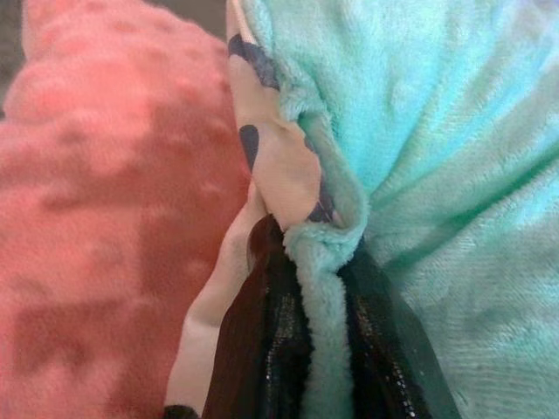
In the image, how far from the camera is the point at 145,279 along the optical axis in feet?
0.392

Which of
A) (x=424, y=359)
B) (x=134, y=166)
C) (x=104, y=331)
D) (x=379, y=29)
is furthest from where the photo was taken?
(x=134, y=166)

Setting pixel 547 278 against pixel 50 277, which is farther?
pixel 50 277

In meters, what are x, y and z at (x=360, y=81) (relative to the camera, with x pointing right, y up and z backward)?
(0.018, 0.030, -0.083)

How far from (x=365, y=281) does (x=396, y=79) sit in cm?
5.1

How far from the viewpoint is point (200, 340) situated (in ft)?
0.324

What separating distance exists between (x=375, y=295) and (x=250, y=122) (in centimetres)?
4.8

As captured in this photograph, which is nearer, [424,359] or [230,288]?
[424,359]

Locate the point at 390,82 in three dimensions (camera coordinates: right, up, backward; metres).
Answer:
(0.026, 0.030, -0.085)

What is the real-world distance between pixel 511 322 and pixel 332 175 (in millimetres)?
48

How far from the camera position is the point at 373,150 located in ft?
0.289

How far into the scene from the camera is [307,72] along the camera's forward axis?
8.3 centimetres

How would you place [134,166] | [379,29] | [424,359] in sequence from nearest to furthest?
[424,359], [379,29], [134,166]

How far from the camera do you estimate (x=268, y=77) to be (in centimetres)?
8.2

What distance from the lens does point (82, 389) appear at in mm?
104

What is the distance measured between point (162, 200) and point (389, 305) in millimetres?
101

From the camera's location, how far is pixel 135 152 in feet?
0.482

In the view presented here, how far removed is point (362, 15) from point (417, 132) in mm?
31

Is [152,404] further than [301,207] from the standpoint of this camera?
Yes

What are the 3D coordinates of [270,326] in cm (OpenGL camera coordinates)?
(-0.2, -1.9, -5.7)

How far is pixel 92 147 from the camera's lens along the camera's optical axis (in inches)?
5.66

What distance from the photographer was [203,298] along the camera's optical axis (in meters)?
0.103

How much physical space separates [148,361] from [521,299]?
0.099 metres
